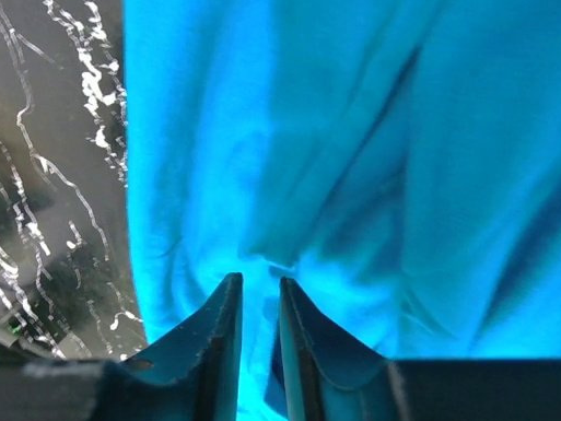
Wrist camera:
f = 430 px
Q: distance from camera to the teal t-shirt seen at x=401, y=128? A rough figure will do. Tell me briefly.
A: Close to 11cm.
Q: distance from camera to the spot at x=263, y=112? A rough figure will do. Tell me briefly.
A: Close to 13cm.
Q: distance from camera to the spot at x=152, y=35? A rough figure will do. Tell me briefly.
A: Close to 12cm.
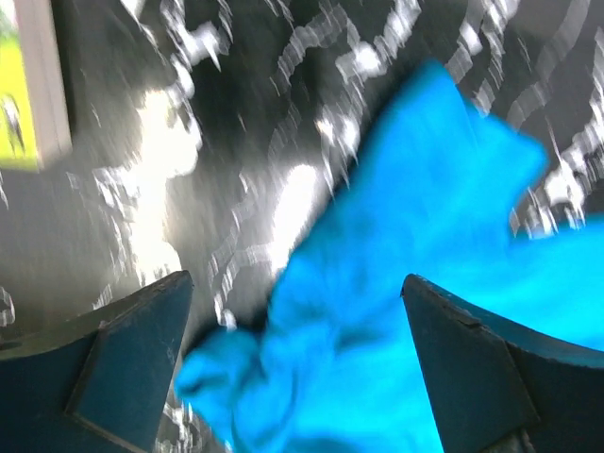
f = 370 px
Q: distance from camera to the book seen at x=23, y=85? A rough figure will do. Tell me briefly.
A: Close to 15cm.
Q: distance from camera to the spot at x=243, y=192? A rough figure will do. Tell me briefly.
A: Close to 21cm.
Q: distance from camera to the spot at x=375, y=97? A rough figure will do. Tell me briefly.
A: Close to 20cm.
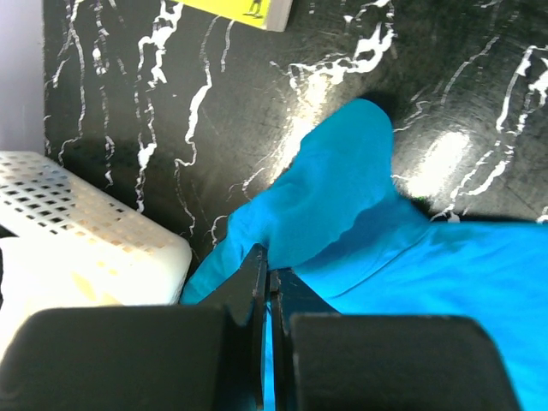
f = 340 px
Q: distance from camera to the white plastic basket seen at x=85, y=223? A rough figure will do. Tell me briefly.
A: Close to 25cm.
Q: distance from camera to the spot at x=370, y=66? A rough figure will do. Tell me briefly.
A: Close to 20cm.
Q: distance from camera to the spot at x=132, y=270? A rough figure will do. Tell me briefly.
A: Close to 22cm.
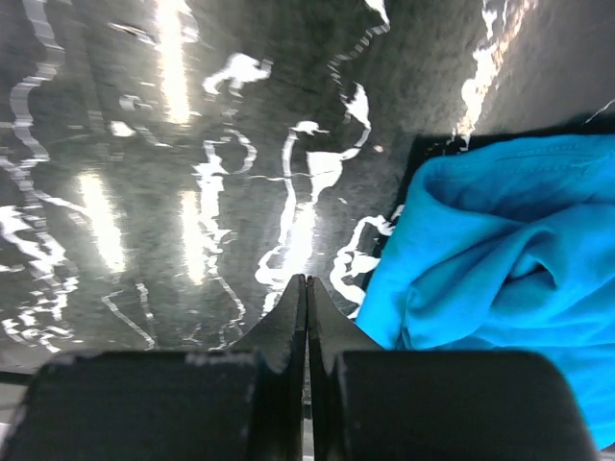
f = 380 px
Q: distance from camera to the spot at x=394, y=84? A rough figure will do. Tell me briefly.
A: Close to 13cm.
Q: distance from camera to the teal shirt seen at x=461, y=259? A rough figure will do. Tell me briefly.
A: Close to 16cm.
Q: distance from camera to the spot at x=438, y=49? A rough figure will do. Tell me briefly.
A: Close to 12cm.
